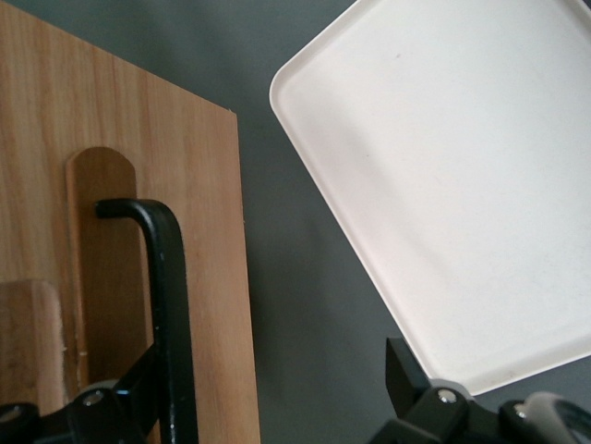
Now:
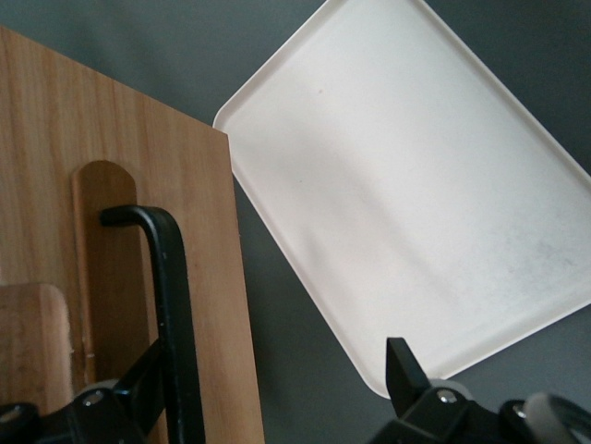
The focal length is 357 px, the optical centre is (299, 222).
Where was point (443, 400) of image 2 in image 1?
on the gripper
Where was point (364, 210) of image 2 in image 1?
[440, 192]
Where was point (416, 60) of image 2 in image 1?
[519, 24]
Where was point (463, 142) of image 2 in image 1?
[567, 123]
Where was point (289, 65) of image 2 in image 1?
[363, 22]
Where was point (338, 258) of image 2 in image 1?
[405, 242]
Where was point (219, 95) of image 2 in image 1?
[278, 53]
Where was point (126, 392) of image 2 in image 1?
on the gripper
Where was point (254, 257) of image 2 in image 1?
[308, 234]
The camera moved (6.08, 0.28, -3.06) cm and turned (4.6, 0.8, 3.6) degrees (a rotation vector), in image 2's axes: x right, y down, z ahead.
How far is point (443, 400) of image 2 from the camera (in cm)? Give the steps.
Same point in image 1: it moves with the camera, so can't triangulate
Depth by eye ≈ 9.2 cm
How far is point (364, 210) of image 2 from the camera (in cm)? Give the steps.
Same point in image 1: (440, 192)
Lens distortion: small
With the camera's turn undone = (440, 192) rotated by (-4.6, -0.8, -3.6) degrees = (432, 212)
Parallax in x = 432 − 364 = 68 px
Pixels from centre = 432 − 299 = 133 px
Depth = (focal length × move right − pixels from centre × move ahead) ÷ parallax = (357 × 6.08 − 133 × (-3.06)) ÷ 68 = (2170.56 − (-406.98)) ÷ 68 = 2577.54 ÷ 68 = 37.9 cm
